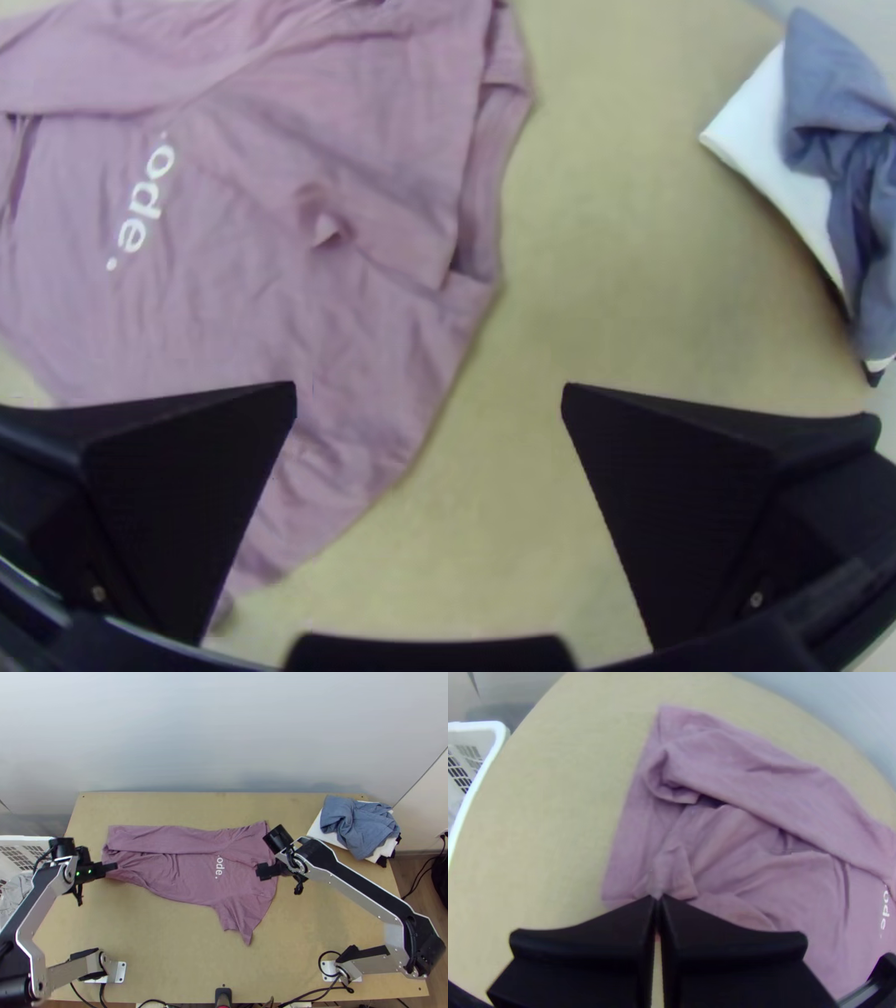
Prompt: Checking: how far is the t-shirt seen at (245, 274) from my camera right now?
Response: ~20 cm

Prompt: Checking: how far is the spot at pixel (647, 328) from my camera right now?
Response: ~23 cm

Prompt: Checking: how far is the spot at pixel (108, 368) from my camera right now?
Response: ~19 cm

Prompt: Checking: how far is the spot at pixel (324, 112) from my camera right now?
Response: ~21 cm

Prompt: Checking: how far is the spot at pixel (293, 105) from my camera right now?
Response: ~20 cm

